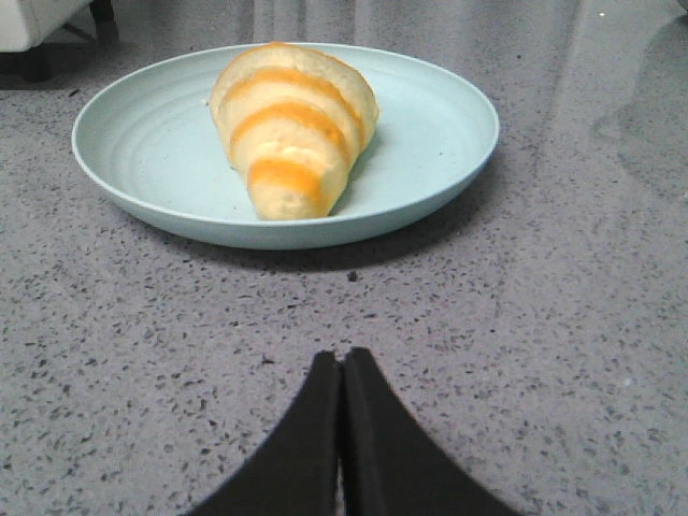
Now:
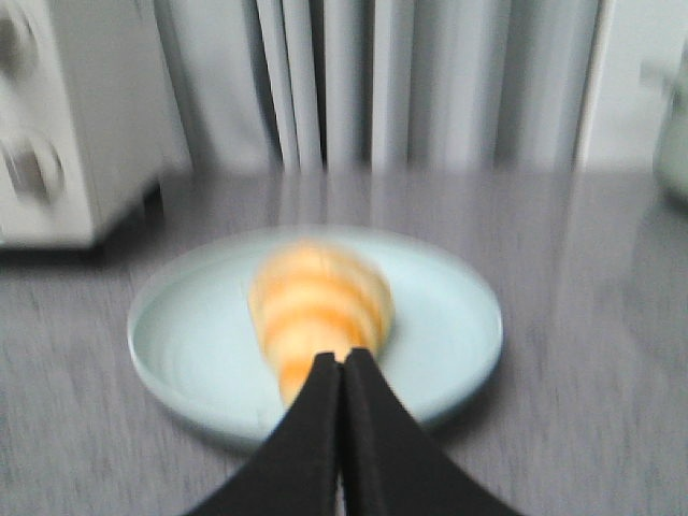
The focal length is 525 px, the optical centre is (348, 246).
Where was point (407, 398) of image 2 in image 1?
[390, 201]
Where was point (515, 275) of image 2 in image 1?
[512, 91]
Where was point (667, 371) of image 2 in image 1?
[670, 179]
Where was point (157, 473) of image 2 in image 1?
[116, 276]
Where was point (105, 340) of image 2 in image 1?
[54, 153]
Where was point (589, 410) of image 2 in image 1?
[585, 214]
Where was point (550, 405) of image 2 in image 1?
[543, 211]
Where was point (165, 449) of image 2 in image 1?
[124, 255]
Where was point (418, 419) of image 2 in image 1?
[401, 215]
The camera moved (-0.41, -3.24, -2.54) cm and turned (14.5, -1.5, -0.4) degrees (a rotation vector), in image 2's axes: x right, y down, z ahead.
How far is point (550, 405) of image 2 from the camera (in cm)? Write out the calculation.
Same point in image 1: (543, 211)
Lens distortion: small
Corrected for the turn = (543, 211) rotated by (-14.5, 1.5, 0.4) degrees = (562, 347)
Disparity in y = 347 − 405 = -58 px
Pixels from centre = 347 − 246 = 101 px
Depth = (focal length × move down − pixels from centre × move ahead) ÷ disparity = (525 × (-3.24) − 101 × (-2.54)) ÷ (-58) = (-1701 − (-256.54)) ÷ (-58) = -1444.46 ÷ (-58) = 24.9 cm
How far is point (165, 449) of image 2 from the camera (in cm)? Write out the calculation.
Same point in image 1: (124, 255)
Lens distortion: small
Corrected for the turn = (124, 255) rotated by (-14.5, 1.5, 0.4) degrees = (132, 389)
Disparity in y = 389 − 449 = -60 px
Pixels from centre = 389 − 246 = 143 px
Depth = (focal length × move down − pixels from centre × move ahead) ÷ disparity = (525 × (-3.24) − 143 × (-2.54)) ÷ (-60) = (-1701 − (-363.22)) ÷ (-60) = -1337.78 ÷ (-60) = 22.3 cm
